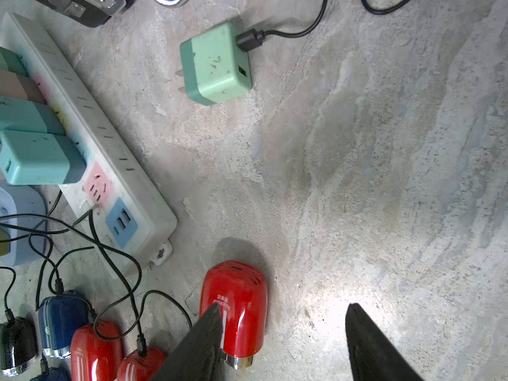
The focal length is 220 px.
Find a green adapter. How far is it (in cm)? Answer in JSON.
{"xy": [215, 63], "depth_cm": 15.8}
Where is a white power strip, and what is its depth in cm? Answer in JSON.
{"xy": [135, 220], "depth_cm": 19.3}
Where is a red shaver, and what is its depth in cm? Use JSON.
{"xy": [234, 284], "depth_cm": 16.3}
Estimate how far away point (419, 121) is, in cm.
13.9
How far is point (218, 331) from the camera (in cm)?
9.1
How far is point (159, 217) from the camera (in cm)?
19.7
